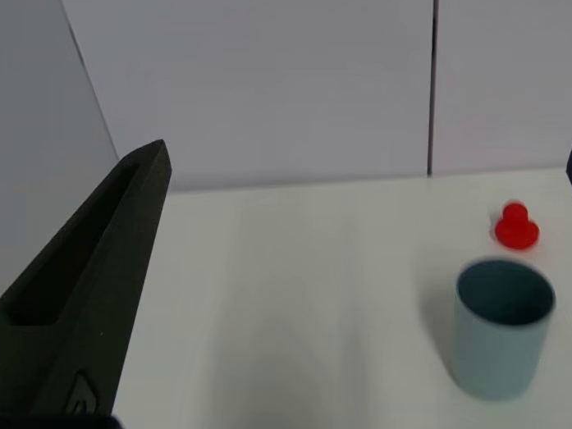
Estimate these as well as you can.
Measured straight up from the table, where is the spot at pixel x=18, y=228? Around 12.3 cm.
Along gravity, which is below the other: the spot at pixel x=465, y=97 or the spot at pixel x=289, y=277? The spot at pixel x=289, y=277.
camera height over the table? Around 40.4 cm.
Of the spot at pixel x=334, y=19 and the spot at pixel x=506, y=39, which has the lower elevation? The spot at pixel x=506, y=39.
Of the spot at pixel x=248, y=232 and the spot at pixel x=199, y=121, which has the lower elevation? The spot at pixel x=248, y=232.
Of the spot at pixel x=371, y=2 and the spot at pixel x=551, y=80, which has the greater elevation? The spot at pixel x=371, y=2.
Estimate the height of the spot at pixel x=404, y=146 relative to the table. Around 4.5 cm.
